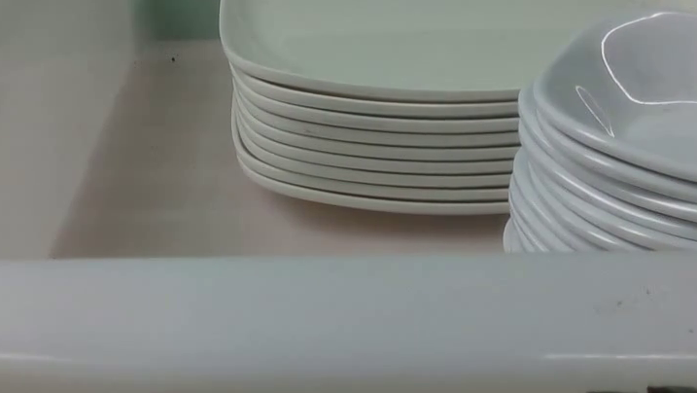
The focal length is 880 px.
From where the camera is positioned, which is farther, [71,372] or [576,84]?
[576,84]

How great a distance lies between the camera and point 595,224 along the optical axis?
264 mm

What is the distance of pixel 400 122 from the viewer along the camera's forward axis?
1.229ft

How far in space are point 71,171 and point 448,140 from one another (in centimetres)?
19.6

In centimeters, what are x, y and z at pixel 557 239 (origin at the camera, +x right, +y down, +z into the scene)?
(6.5, 1.4, 27.8)

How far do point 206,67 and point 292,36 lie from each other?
0.125m

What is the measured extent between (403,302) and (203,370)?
0.031m

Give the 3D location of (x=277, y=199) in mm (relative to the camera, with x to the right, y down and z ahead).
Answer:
(-36, 2, 442)

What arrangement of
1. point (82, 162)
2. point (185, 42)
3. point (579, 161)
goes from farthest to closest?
point (185, 42)
point (82, 162)
point (579, 161)

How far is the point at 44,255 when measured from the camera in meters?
0.399

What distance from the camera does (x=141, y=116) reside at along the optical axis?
52.3 cm

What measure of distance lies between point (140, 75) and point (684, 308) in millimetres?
489

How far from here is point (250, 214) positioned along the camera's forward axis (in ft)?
1.420

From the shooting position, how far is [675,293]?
0.417 feet

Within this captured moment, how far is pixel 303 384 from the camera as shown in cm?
12.1

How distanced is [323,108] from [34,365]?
0.852 ft

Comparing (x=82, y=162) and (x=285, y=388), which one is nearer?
(x=285, y=388)

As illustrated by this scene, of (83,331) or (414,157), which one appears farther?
(414,157)

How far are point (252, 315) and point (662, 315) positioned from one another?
0.189ft

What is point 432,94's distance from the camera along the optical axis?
36.8 centimetres

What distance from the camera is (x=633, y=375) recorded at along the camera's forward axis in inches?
4.62

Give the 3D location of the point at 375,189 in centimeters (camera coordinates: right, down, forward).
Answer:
(1.2, -0.3, 39.6)

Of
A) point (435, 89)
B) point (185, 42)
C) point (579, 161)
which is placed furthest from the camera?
point (185, 42)
